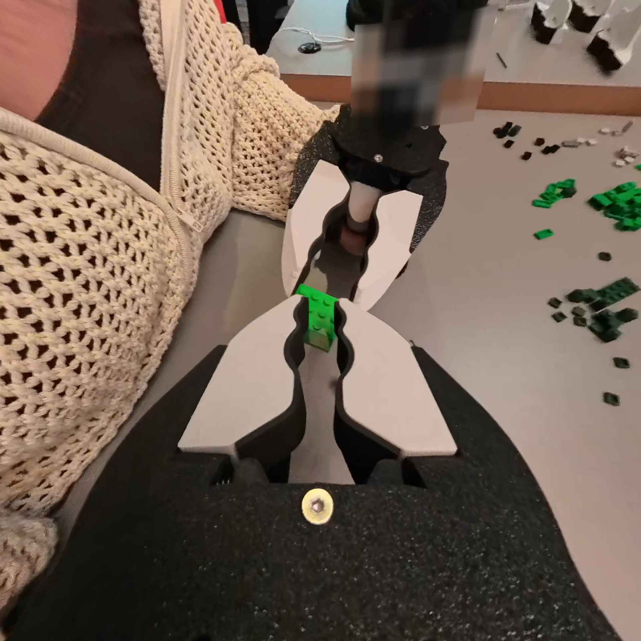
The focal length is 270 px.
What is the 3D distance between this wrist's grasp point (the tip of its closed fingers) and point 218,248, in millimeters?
189

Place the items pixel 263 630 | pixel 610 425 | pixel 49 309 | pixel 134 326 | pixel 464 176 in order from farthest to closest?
pixel 464 176, pixel 610 425, pixel 134 326, pixel 49 309, pixel 263 630

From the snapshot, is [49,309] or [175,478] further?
[49,309]

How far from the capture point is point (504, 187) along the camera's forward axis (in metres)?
0.303

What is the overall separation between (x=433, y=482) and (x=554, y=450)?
20.5 cm

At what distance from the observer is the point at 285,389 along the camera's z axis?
0.077 metres

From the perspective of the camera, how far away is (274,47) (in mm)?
401

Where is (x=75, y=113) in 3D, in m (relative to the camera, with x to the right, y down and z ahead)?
(-0.135, -0.114, 0.148)

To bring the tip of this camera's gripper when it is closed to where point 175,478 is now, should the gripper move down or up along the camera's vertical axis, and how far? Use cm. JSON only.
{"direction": "down", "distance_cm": 4.3}

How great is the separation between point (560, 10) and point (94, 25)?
551 mm

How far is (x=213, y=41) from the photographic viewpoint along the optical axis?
9.37 inches

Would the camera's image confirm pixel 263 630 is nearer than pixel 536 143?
Yes

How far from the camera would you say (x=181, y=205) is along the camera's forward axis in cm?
19.0

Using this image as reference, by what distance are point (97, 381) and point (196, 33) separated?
0.285m

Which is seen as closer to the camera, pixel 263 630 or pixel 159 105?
pixel 263 630

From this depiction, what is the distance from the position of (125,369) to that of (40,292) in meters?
0.067

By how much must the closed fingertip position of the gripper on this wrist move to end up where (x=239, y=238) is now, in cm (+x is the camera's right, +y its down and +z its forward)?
(-8.7, -7.9, 14.5)

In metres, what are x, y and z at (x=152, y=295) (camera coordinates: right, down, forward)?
(-0.108, -0.016, 0.173)

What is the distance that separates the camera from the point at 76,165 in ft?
0.436

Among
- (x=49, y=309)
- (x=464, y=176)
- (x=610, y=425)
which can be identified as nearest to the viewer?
(x=49, y=309)

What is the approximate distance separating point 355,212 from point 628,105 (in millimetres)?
427

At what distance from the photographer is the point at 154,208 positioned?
0.170 metres

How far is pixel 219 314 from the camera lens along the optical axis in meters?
0.251

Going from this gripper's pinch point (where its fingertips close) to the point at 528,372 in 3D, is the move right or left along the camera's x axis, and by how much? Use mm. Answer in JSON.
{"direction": "right", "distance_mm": 167}

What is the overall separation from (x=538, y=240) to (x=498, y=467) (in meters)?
0.299

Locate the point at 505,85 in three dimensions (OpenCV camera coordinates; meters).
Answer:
(0.234, -0.298, 0.340)

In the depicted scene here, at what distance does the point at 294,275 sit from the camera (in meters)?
0.157
